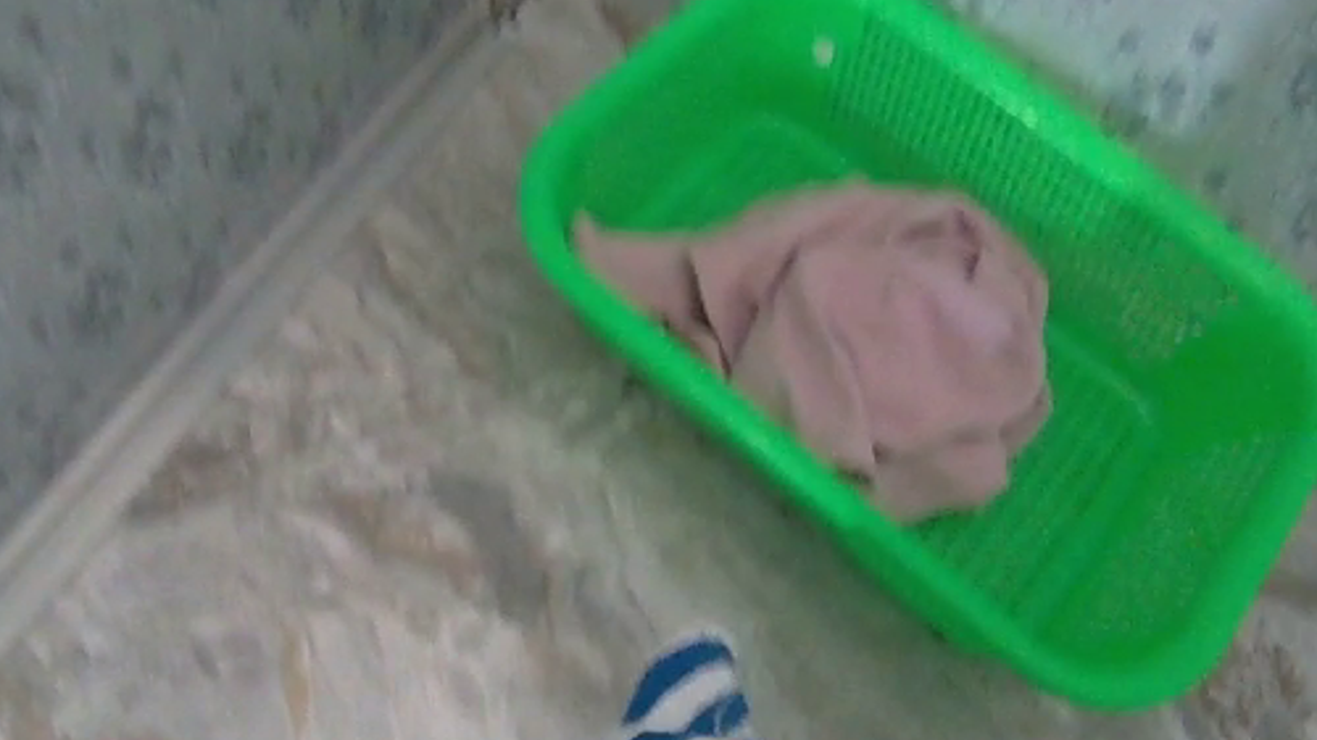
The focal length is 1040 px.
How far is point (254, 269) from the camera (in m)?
0.574
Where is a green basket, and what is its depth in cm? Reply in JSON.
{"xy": [1144, 430], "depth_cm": 57.1}
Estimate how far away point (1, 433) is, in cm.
46.8
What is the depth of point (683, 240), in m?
0.548
